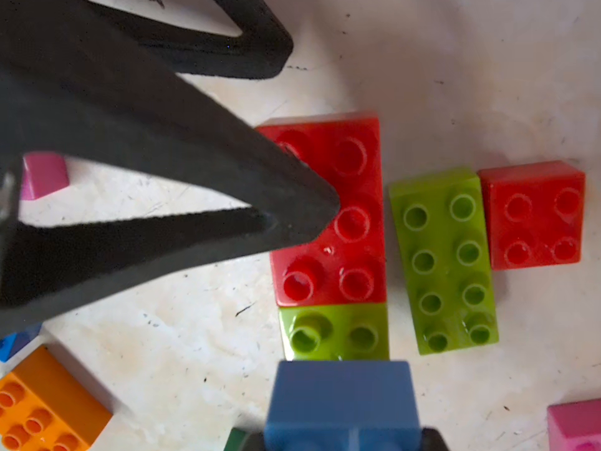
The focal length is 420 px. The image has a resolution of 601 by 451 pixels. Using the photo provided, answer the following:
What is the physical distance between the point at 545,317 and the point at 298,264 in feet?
0.405

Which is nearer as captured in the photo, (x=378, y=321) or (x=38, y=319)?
(x=38, y=319)

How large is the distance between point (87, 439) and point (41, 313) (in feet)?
0.498

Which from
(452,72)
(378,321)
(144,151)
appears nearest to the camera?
(144,151)

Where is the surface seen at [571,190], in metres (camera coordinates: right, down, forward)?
(0.092, -0.011, 0.134)

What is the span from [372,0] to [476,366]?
0.149m

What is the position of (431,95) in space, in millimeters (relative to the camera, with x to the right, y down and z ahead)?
(49, -45, 153)

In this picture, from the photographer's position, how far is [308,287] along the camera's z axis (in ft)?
0.384

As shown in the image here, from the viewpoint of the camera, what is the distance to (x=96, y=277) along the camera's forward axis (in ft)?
0.280

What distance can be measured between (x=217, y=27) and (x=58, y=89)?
0.120 m

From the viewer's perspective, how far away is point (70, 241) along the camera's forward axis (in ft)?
0.290

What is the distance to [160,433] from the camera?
221 mm

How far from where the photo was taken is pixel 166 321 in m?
0.199

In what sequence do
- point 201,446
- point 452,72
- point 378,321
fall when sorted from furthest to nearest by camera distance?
point 201,446 → point 452,72 → point 378,321

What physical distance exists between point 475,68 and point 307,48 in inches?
2.42

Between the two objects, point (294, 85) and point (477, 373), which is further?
point (477, 373)

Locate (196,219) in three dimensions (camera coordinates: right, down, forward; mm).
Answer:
(-23, -1, 96)

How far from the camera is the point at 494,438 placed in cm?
19.4

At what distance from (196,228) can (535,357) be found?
0.532 feet

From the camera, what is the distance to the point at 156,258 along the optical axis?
0.295ft

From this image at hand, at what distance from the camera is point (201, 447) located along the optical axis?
0.722 feet

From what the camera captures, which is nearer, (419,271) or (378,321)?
(378,321)

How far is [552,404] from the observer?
0.605 feet
